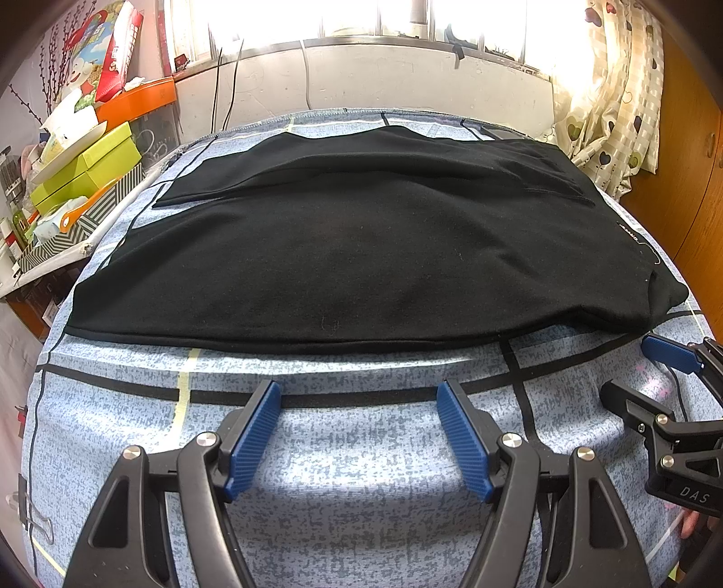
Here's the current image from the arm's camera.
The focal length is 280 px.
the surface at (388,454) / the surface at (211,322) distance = 113 mm
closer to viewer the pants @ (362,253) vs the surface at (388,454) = The surface at (388,454)
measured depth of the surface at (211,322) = 140 mm
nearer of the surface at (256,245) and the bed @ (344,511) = The bed @ (344,511)
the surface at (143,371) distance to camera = 119 mm
